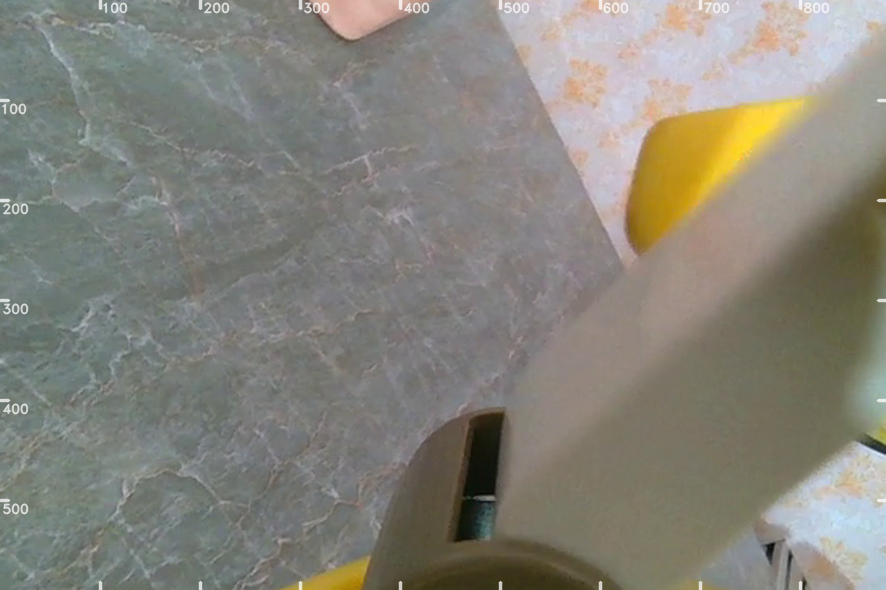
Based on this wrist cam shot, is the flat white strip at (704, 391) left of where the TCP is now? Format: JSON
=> {"answer": false}
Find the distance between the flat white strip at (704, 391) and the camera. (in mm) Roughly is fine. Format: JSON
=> {"answer_mm": 52}
